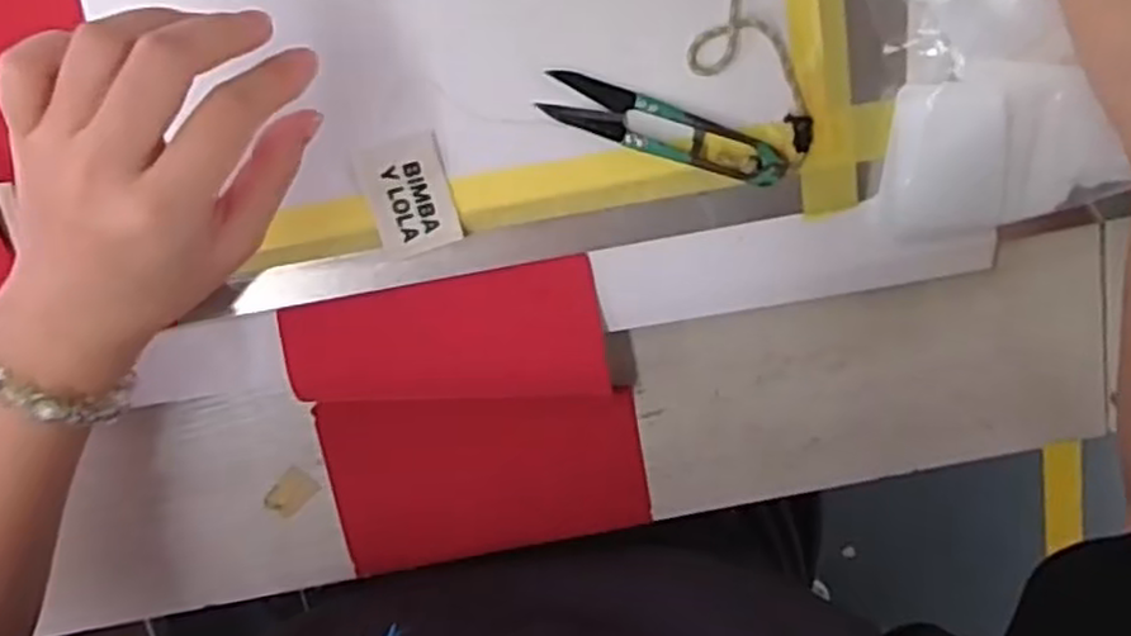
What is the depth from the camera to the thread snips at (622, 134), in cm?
36.7
